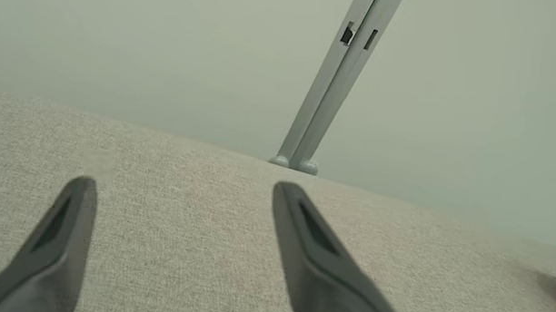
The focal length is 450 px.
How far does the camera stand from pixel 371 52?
761mm

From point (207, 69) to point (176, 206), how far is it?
15.69 inches

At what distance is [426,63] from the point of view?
796 millimetres

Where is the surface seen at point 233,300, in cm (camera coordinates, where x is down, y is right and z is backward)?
(8.8, -2.6, -27.0)

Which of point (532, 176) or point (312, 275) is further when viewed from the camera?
point (532, 176)

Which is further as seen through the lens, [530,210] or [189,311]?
[530,210]

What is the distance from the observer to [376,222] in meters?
0.44

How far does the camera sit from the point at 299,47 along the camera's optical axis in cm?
71.8

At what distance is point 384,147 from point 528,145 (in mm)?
259

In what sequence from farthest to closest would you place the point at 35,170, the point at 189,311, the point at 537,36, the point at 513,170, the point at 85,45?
the point at 513,170, the point at 537,36, the point at 85,45, the point at 35,170, the point at 189,311

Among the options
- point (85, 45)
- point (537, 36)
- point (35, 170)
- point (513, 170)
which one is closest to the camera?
point (35, 170)

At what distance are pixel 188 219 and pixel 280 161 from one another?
0.51 meters

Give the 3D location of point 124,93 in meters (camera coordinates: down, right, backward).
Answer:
(-0.096, -0.231, -0.659)

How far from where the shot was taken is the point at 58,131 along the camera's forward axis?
35.0cm

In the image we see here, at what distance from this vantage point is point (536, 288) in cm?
46.2

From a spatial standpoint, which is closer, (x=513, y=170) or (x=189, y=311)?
(x=189, y=311)

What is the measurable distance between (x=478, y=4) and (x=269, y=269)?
2.047 ft

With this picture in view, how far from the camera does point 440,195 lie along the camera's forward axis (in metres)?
0.94

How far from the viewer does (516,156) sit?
3.031 feet

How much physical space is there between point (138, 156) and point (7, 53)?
350mm

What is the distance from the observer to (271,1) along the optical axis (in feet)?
2.17

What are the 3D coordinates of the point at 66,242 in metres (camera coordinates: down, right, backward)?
(0.017, -0.041, -0.081)

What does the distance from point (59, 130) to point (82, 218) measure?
0.30 m
